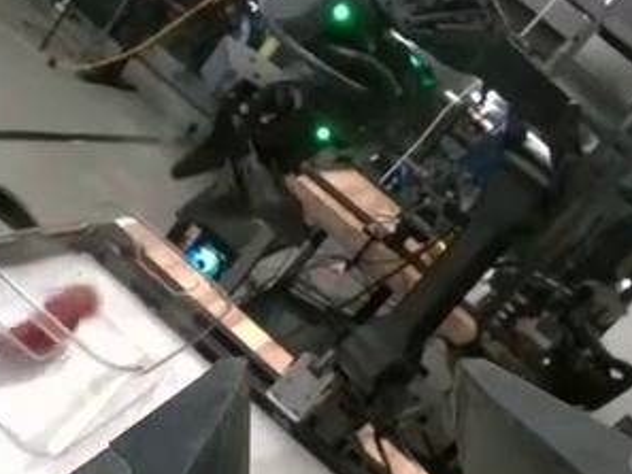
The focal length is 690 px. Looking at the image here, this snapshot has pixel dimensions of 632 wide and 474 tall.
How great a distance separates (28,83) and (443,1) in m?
3.995

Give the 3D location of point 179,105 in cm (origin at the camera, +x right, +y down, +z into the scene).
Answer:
(-105.9, -101.4, 535.4)

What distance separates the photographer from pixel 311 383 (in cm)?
88.6

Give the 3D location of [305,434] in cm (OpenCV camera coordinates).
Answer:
(-1.3, 23.1, 79.2)

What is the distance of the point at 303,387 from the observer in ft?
2.828

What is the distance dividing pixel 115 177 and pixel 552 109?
3.343 m

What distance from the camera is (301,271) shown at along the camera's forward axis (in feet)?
10.807

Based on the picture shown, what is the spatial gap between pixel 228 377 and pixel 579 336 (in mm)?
2232

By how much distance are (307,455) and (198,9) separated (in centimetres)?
429.2

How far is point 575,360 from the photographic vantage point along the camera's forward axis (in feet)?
7.078

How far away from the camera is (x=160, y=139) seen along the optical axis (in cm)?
486.5

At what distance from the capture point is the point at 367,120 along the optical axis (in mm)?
511

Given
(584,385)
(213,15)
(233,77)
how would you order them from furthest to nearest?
(213,15) > (584,385) > (233,77)

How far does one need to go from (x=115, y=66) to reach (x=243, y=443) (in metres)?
5.219

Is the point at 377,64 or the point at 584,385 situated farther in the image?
the point at 584,385

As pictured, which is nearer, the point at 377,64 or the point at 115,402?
the point at 377,64

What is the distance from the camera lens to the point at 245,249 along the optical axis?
2397 mm

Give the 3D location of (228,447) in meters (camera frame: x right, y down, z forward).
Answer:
(-0.011, 0.026, 0.082)

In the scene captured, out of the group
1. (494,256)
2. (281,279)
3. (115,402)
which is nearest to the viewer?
(115,402)

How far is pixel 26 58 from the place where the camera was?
14.267ft

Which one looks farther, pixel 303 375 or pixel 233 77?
pixel 303 375

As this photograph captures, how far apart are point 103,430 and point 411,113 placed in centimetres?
36.6

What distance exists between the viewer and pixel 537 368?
259.2 cm
